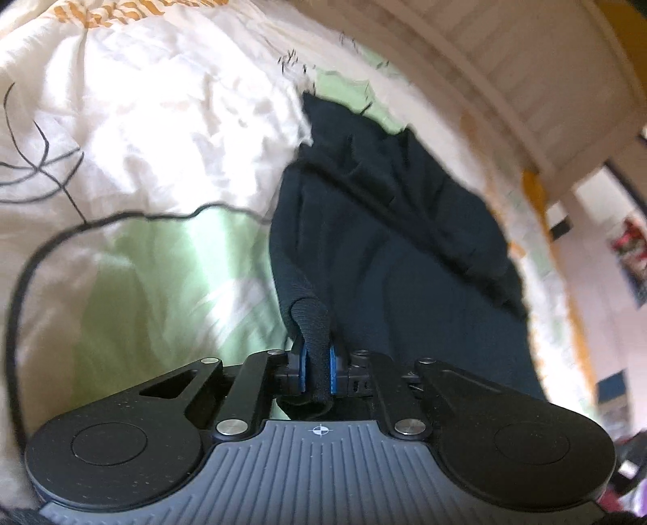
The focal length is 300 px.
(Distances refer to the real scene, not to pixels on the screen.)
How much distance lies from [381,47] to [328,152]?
3.084ft

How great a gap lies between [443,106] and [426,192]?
0.818 metres

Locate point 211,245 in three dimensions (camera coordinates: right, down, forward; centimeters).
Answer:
(-6.5, -1.5, 17.4)

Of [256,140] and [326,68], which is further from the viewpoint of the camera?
[326,68]

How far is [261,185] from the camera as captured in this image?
0.742 feet

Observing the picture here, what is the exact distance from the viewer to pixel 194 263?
6.47 inches

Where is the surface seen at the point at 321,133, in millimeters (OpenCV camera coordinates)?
(3, -152, 311)

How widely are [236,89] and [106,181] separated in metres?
0.224

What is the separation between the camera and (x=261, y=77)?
31.7 cm

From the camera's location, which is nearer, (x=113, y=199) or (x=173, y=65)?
(x=113, y=199)

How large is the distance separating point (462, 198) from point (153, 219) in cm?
38.1

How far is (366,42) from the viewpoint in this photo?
0.824 metres

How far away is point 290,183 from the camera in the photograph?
24.4 cm

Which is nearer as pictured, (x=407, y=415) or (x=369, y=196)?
(x=407, y=415)

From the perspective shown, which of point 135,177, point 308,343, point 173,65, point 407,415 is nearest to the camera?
point 407,415

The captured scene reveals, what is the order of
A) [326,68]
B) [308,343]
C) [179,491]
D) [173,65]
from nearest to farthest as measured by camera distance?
[179,491], [308,343], [173,65], [326,68]

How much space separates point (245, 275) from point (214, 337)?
4.3 cm

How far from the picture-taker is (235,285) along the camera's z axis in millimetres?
171

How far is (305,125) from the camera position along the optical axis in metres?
0.331

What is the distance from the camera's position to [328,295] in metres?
0.197

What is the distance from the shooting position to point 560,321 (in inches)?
24.15

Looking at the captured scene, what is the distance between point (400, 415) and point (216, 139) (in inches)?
9.75

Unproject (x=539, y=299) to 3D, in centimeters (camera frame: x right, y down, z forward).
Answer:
(50.1, 6.9, 54.7)
